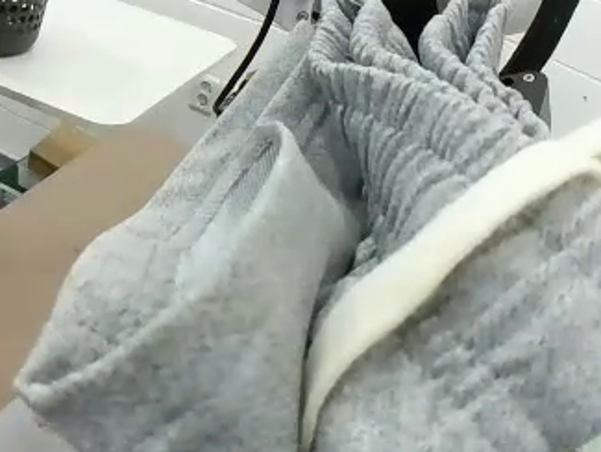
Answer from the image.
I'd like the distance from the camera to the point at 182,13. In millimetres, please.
1752 millimetres

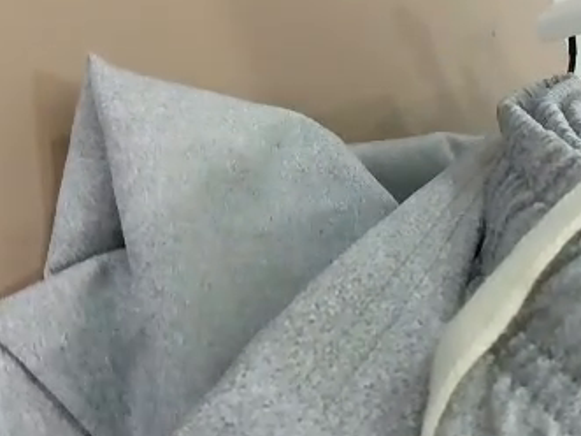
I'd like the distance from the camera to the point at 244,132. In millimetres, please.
174 millimetres

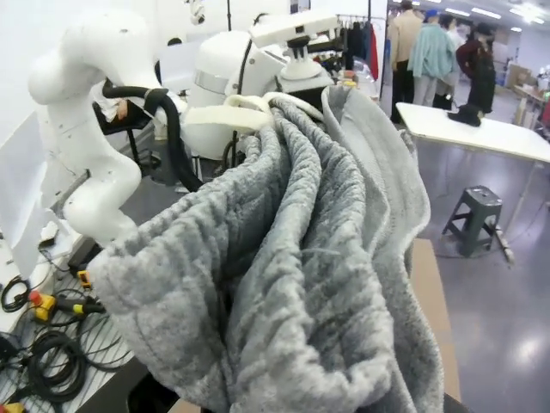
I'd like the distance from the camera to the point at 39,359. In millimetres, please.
619 millimetres

